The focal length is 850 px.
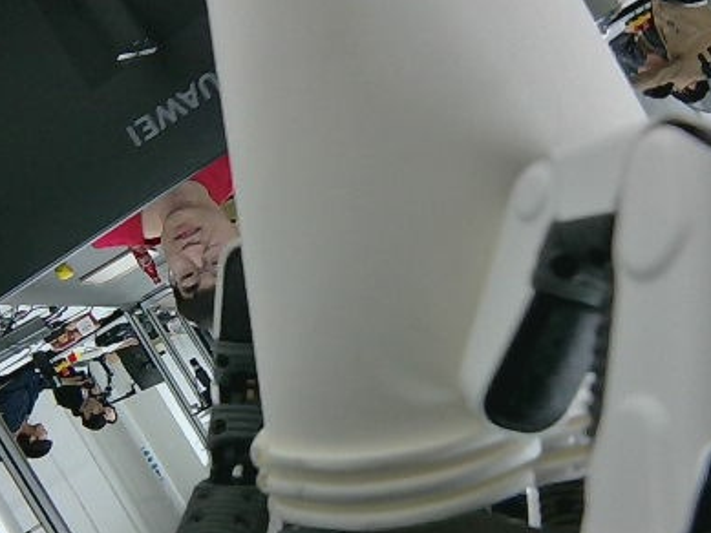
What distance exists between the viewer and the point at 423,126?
0.14 m

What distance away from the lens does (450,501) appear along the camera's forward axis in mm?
128

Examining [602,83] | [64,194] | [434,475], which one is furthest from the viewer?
[64,194]

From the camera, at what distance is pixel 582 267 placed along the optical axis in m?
0.11

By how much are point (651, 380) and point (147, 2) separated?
0.66 metres

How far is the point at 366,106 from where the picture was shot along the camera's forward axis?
141 mm

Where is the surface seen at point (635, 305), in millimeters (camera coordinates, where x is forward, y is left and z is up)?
(93, -31, -4)

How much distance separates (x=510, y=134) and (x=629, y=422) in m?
0.06

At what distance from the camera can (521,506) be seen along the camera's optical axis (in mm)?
144

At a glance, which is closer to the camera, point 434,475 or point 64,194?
point 434,475

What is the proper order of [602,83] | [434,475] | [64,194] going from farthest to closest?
[64,194] > [602,83] > [434,475]

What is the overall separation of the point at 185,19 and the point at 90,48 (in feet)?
0.27

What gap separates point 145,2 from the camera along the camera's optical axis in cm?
68.1

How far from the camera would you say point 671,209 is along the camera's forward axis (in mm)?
91

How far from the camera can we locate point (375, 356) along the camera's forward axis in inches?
5.48

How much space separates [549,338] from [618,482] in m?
0.03

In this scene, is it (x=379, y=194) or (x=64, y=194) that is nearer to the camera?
(x=379, y=194)

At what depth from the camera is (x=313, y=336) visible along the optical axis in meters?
0.14

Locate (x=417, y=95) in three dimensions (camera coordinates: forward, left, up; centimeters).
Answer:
(14.0, -1.0, 2.8)

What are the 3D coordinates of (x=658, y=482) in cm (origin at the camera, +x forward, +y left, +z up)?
(8.7, -3.1, -2.2)

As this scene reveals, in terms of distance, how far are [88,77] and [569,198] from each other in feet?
2.11

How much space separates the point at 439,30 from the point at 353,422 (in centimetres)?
6.7
